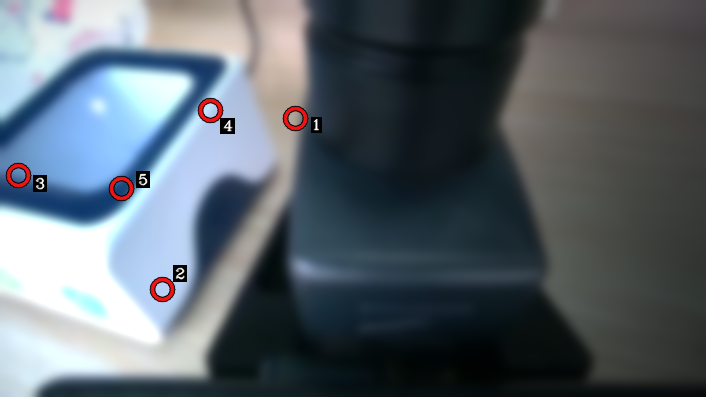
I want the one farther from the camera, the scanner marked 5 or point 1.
point 1

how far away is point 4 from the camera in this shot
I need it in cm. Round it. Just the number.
14

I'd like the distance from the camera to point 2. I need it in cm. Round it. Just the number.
13

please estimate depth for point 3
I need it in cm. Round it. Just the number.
13

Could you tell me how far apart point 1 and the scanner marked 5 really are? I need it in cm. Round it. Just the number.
14

